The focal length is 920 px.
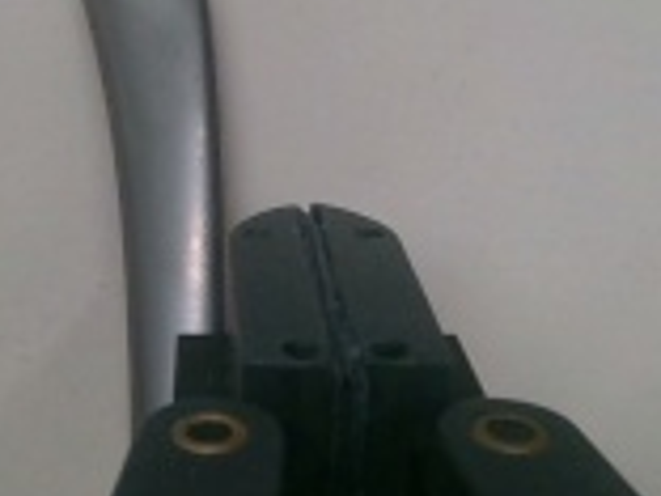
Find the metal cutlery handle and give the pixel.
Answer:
(158, 125)

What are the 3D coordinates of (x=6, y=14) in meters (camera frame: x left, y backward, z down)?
(0.049, -0.134, -0.035)

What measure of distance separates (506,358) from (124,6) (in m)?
0.07

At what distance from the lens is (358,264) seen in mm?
91

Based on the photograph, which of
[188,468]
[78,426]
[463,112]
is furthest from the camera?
[463,112]

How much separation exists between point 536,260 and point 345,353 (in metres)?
0.05

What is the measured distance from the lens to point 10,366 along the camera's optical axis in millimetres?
111

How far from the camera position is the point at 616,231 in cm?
12.2

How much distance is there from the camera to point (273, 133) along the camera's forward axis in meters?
0.13

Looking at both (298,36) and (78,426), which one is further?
(298,36)

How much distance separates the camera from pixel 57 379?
0.364 ft

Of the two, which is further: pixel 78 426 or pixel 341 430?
pixel 78 426

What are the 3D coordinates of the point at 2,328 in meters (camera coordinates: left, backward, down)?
(0.042, -0.113, 0.010)

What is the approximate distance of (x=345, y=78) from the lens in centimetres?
13.1

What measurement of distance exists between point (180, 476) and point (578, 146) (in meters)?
0.08

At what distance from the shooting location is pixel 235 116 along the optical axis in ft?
0.42

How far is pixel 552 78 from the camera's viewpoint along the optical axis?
13.1 centimetres

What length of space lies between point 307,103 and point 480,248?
31 millimetres
